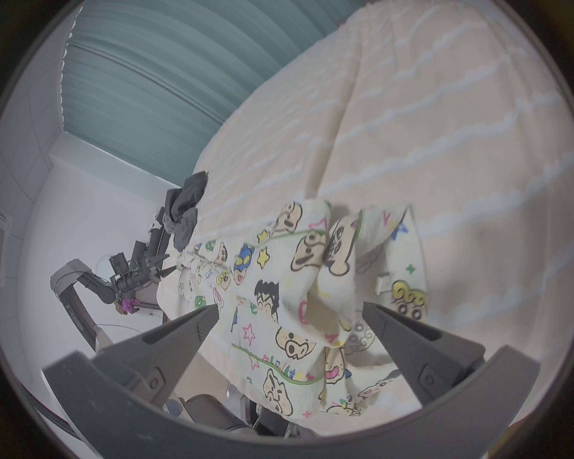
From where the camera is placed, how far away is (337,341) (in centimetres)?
9.6

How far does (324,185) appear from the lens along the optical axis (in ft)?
0.649

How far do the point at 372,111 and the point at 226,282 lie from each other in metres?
0.339

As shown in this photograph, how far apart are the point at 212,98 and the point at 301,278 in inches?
71.25

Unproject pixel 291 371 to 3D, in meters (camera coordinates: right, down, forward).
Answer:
(0.004, 0.122, 0.104)

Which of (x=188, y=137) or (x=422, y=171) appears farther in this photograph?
(x=188, y=137)

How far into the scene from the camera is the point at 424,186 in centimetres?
11.4

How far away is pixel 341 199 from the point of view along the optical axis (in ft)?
0.580

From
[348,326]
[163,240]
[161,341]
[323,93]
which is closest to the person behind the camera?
[161,341]

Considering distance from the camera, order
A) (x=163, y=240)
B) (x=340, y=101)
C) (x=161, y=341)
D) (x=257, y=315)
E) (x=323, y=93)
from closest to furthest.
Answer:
(x=161, y=341), (x=257, y=315), (x=340, y=101), (x=323, y=93), (x=163, y=240)

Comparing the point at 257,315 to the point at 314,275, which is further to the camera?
the point at 257,315

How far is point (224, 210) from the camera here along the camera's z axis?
1.295 ft

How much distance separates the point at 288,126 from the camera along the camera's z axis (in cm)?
31.5

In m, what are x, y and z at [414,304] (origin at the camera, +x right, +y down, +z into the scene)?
(0.104, 0.061, 0.096)

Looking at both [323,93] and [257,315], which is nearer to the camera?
[257,315]

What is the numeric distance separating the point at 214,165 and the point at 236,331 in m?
0.748

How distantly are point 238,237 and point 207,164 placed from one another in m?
0.826

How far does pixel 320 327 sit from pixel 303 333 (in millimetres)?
13

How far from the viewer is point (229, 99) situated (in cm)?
116.8

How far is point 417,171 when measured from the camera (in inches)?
4.77

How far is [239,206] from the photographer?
0.344 m

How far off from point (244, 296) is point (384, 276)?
0.534ft

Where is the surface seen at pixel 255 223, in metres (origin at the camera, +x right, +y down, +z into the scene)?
(-0.057, -0.012, 0.278)
